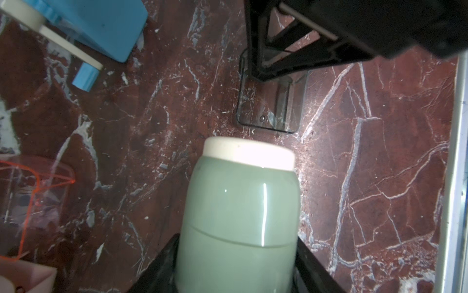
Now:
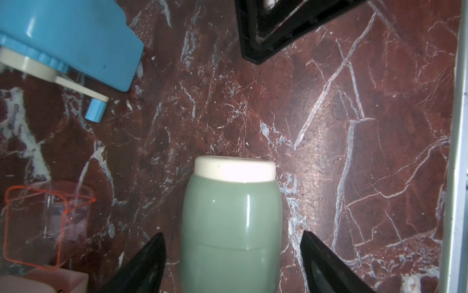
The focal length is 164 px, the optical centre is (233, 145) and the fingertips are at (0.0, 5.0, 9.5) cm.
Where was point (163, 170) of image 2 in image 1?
[158, 154]
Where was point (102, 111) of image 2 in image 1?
[93, 80]
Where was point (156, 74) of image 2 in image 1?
[158, 48]
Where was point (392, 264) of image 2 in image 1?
[391, 266]
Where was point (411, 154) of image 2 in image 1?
[413, 156]
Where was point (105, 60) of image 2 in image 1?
[105, 19]
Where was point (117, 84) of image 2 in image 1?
[114, 51]
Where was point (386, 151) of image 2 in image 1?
[391, 152]
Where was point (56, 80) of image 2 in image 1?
[41, 30]
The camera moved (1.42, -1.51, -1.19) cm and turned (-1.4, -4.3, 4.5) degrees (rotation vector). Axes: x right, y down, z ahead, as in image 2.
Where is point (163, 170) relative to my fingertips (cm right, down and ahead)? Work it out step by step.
In image 1: (158, 154)
Lens distortion: small
Corrected for the turn = (158, 154) rotated by (1.4, 4.3, -4.5) degrees = (173, 155)
Shift in y = 155 − 170 = -15 px
Pixels from centre = 155 − 145 = 10 px
Depth = (focal length × move down − pixels from centre × move ahead) ÷ shift = (164 × (-1.51) − 10 × (-1.19)) ÷ (-15) = (-247.64 − (-11.9)) ÷ (-15) = -235.74 ÷ (-15) = 15.7 cm
Right of the camera = (x − centre x) × depth ÷ focal length = (163 − 233) × 15.7 ÷ 164 = -6.7 cm
Down from the camera = (y − centre y) × depth ÷ focal length = (170 − 145) × 15.7 ÷ 164 = 2.4 cm
From the fingertips = (right, down, depth) − fingertips = (-6.7, 2.4, 15.7) − (0.0, 5.0, 9.5) = (-6.7, -2.6, 6.2) cm
Between the fingers? no
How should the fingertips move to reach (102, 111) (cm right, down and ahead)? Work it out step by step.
In image 1: (93, 80)
Lens distortion: small
Corrected for the turn = (93, 80) rotated by (1.4, 4.3, -4.5) degrees = (107, 90)
Shift in y = 90 − 111 = -21 px
Pixels from centre = 90 − 145 = -55 px
Depth = (focal length × move down − pixels from centre × move ahead) ÷ shift = (164 × (-1.51) − (-55) × (-1.19)) ÷ (-21) = (-247.64 − 65.45) ÷ (-21) = -313.09 ÷ (-21) = 14.9 cm
Right of the camera ≈ -11.9 cm
Down from the camera ≈ -2.9 cm
From the fingertips = (right, down, depth) − fingertips = (-11.9, -2.9, 14.9) − (0.0, 5.0, 9.5) = (-11.9, -7.9, 5.4) cm
Between the fingers? no
